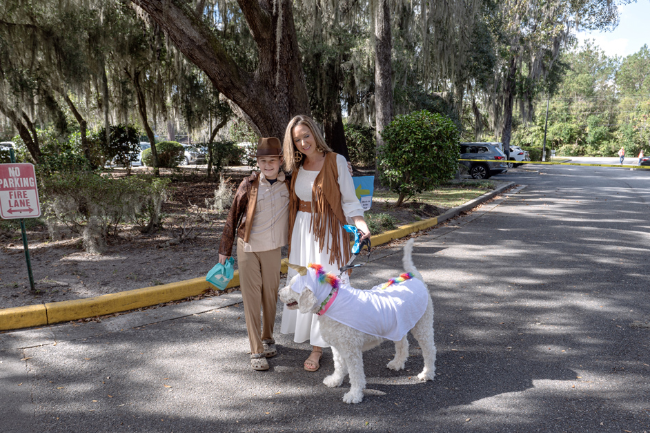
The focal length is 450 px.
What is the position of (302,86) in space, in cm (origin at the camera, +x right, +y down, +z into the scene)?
(-43, -251, 891)

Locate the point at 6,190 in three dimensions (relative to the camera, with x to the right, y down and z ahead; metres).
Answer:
(-3.32, -0.27, 4.82)

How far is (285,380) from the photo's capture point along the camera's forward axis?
3503 mm

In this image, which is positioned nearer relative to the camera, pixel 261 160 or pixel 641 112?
pixel 261 160

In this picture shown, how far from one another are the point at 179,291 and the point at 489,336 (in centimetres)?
340

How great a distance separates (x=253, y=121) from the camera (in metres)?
8.61

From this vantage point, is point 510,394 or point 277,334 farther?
point 277,334

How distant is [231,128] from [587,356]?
72.7 ft

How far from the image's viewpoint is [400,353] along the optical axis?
360 centimetres

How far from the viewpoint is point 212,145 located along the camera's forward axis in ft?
53.2

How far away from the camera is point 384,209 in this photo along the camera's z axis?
421 inches

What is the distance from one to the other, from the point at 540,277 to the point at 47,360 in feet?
18.6

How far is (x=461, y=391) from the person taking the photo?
3.25 metres

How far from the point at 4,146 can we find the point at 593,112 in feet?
259

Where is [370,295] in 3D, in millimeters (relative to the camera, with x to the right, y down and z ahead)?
(316, 555, 3155)

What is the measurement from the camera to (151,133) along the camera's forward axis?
17318 mm

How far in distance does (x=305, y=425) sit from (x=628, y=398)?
2258 mm

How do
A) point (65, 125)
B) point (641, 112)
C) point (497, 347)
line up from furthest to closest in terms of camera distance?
point (641, 112)
point (65, 125)
point (497, 347)

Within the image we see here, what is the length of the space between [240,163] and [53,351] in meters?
17.4

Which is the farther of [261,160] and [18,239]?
[18,239]

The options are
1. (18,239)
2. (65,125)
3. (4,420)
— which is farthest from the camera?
(65,125)

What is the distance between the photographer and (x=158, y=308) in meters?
5.01

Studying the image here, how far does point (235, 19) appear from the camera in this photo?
1506 centimetres
